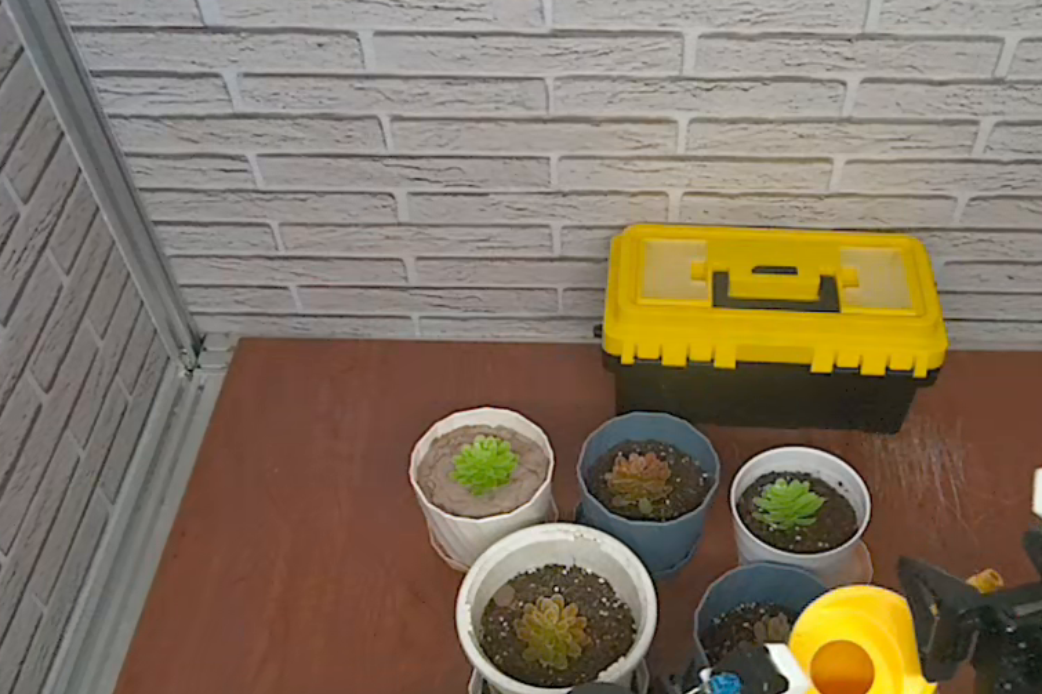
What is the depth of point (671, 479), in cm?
97.9
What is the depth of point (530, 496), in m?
0.940
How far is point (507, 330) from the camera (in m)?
1.256
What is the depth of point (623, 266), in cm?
106.4
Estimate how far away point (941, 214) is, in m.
1.126
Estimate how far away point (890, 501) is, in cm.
109.4
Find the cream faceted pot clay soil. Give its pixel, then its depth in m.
(479, 473), 0.952 m
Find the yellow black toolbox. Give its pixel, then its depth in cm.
(759, 327), 101.9 cm
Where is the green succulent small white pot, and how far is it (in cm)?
(785, 504), 95.1 cm
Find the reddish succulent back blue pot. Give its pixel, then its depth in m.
(638, 479), 0.966 m
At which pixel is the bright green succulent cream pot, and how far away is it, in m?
(486, 464), 0.953 m
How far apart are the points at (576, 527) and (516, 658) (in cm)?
12.5
